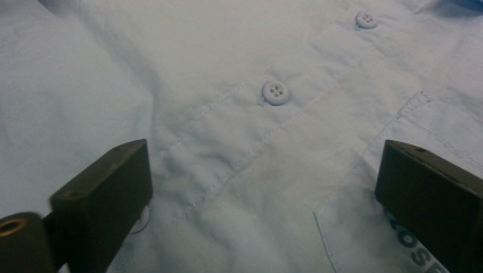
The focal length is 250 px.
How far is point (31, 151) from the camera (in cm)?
11.0
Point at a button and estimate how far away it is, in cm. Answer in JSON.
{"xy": [276, 93], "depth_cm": 13.6}
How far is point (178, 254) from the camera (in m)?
0.09
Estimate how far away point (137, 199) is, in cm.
8.1
